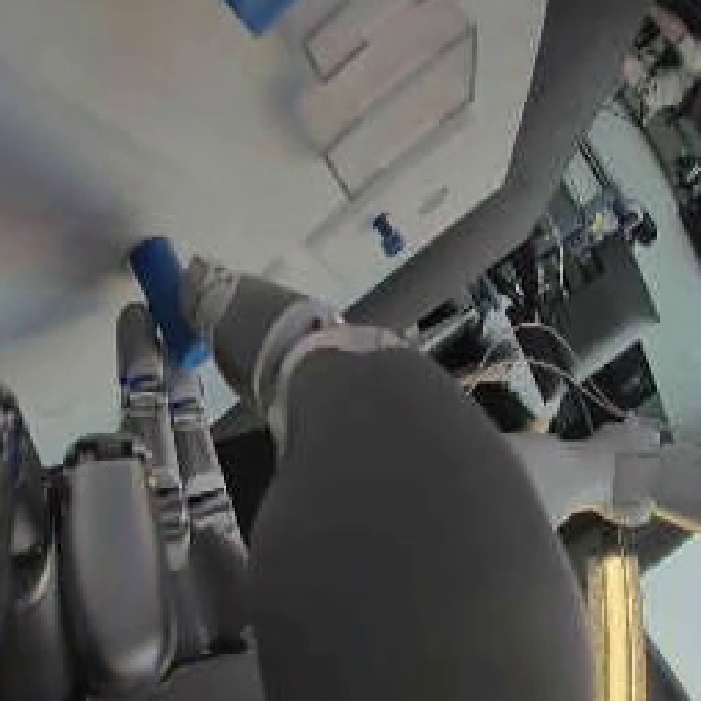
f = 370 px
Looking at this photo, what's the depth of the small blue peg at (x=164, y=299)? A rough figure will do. 11 centimeters or so.
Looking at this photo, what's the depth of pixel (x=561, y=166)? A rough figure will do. 42 centimeters or so.
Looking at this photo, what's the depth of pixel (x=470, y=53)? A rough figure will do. 13 centimeters or so.
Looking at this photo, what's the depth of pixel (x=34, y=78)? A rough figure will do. 6 centimeters or so.
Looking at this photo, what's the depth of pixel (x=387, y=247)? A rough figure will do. 23 centimeters or so.
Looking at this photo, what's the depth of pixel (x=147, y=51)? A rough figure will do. 8 centimeters or so.
